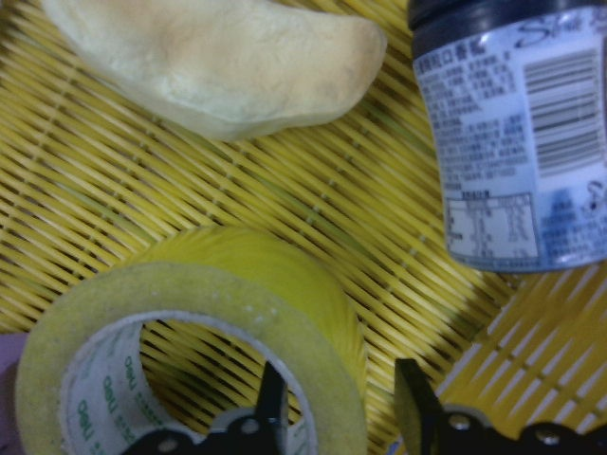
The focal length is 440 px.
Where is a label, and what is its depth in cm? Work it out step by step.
Position in the image: (513, 92)
Edge pixels: (508, 25), (552, 270)
Apparent span = √((552 − 508)² + (270 − 25)²) = 249 px
Physical span ≈ 6.0 cm
Distance = focal length × physical span / apparent span = 440 × 6.0 / 249 = 10.6 cm
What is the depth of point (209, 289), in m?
0.12
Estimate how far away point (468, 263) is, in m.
0.12
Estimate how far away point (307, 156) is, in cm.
16.1
